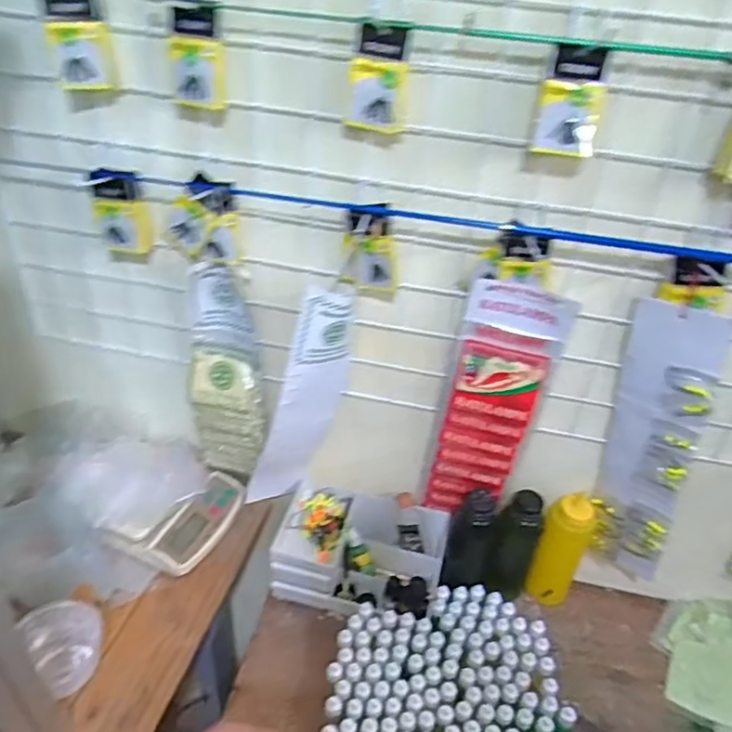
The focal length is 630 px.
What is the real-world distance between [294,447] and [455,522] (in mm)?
244

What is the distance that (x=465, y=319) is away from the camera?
70.8cm

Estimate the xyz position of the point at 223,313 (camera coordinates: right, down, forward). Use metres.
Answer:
(-0.177, -0.065, 0.779)

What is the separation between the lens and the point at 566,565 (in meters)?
0.879

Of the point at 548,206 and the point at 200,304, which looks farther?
the point at 200,304

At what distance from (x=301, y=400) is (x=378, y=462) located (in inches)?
15.20

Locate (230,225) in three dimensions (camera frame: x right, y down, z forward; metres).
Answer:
(-0.153, -0.159, 0.710)

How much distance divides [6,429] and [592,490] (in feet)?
2.718

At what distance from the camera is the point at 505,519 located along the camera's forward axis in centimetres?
83.7

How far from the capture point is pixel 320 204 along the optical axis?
683mm

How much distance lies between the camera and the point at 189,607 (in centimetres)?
79.3

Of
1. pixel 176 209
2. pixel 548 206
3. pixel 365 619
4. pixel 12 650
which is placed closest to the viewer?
pixel 12 650

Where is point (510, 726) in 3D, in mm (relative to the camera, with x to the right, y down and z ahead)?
(169, 422, 734)

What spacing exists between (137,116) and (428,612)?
70.8 cm

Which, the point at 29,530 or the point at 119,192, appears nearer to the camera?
the point at 119,192

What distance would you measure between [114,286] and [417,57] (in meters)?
0.483

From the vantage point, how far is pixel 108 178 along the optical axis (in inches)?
26.51

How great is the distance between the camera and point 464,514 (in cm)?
84.9

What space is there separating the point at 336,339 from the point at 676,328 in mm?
366

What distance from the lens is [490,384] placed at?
0.745m

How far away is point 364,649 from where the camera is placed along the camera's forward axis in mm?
797

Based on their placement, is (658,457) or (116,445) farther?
(116,445)

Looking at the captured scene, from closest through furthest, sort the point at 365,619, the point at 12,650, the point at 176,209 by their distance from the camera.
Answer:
the point at 12,650, the point at 176,209, the point at 365,619
